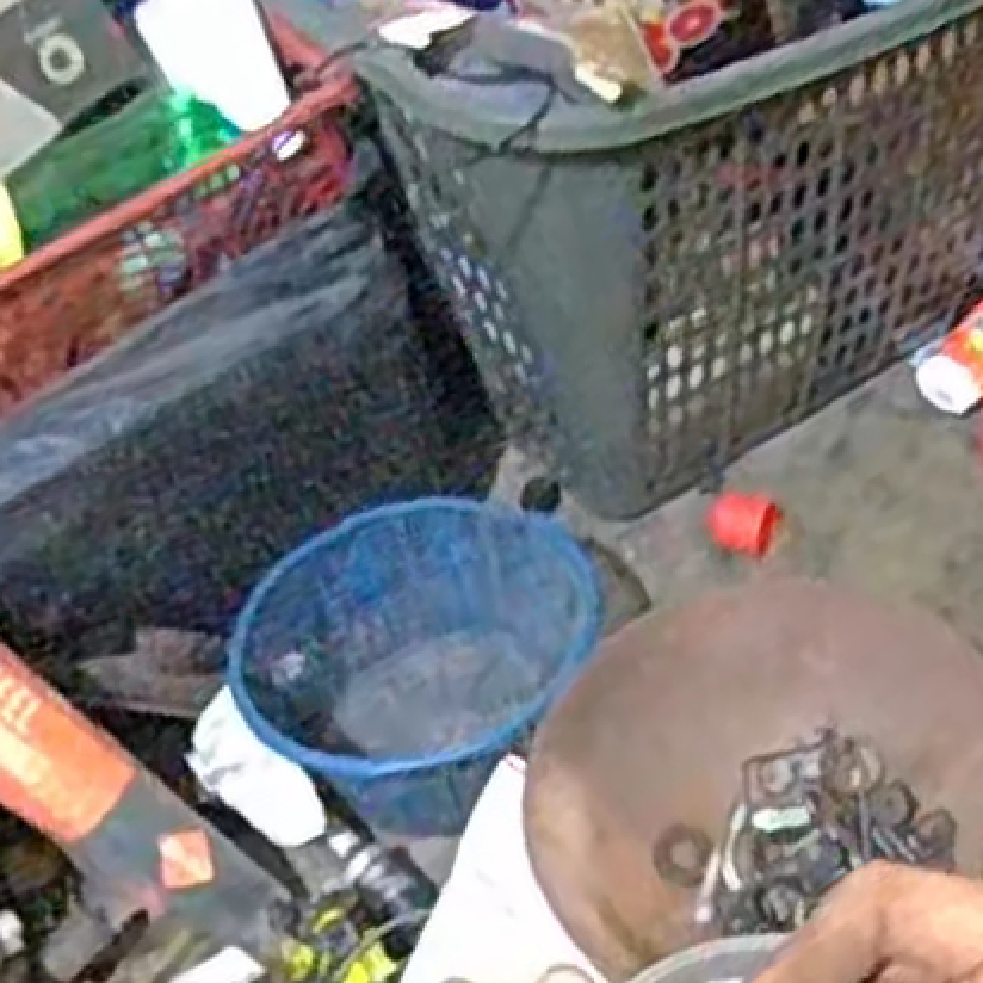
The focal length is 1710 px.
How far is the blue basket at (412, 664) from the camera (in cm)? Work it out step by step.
Edge pixels: (544, 514), (336, 794)
Physical size ≈ 19.6 cm
Apparent size = √((544 - 336)² + (794 - 514)²) = 349 px
Depth = focal length × physical size / apparent size = 1710 × 19.6 / 349 = 96.0 cm
